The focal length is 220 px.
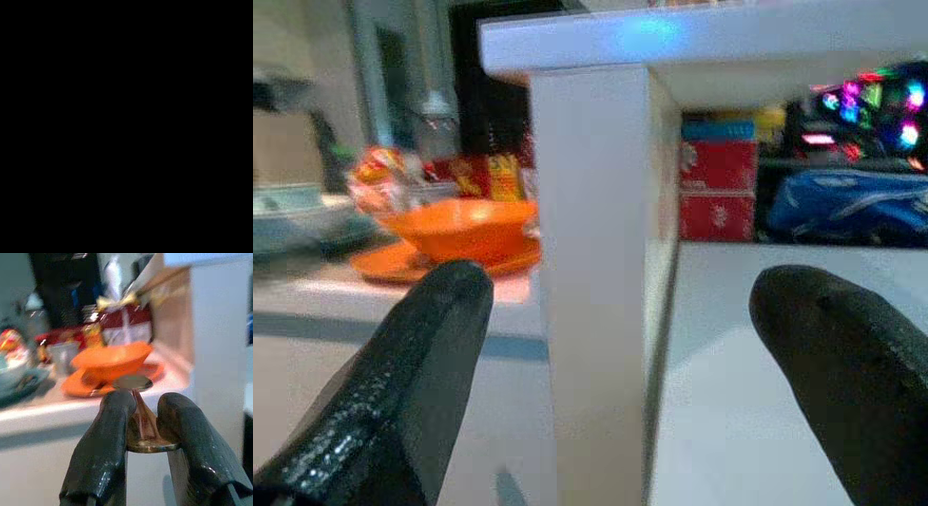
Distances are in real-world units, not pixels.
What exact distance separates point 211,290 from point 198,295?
0.02 m

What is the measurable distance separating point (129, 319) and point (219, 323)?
0.37 metres

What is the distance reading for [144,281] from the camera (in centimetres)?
54.0

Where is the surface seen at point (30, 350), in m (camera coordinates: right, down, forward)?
(-0.332, -0.100, 0.749)

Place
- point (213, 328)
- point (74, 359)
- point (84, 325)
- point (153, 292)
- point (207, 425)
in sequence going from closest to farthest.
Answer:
point (207, 425) < point (213, 328) < point (74, 359) < point (153, 292) < point (84, 325)

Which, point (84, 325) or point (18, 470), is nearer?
point (18, 470)

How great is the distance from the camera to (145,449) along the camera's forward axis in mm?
74

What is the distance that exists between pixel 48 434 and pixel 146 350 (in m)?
0.27

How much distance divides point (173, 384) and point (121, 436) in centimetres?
35.7

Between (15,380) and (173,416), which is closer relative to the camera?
(173,416)

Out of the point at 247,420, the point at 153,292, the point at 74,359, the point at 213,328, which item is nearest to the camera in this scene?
the point at 213,328

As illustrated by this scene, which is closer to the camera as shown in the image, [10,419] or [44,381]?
[10,419]

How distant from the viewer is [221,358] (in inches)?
14.37

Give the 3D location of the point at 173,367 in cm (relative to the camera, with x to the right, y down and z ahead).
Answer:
(10.5, -2.6, 47.5)

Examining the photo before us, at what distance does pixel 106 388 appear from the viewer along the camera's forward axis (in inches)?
16.71

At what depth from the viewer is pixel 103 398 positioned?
3.45 inches

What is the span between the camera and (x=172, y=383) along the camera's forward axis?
1.347 feet

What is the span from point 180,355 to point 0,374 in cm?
37.0

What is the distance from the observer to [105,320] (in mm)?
686

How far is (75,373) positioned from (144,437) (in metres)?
0.49

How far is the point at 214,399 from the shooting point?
0.39 m

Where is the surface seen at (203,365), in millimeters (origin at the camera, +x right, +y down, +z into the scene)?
(132, -24, 368)

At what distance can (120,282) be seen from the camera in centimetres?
87.0
